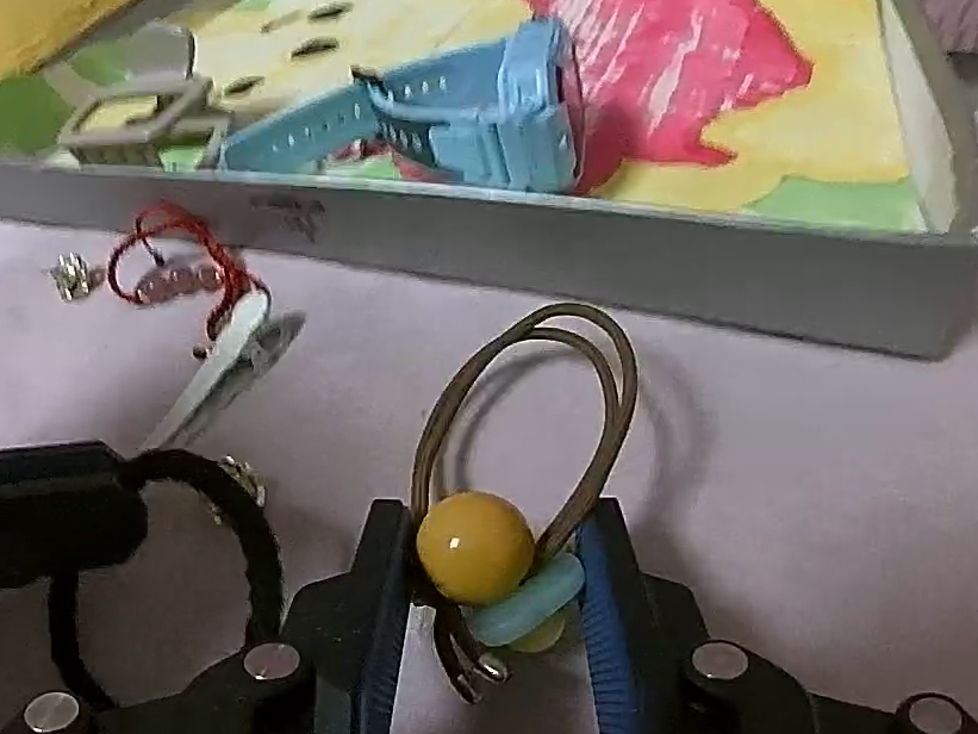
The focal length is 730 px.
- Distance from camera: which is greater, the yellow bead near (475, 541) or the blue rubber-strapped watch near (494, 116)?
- The blue rubber-strapped watch
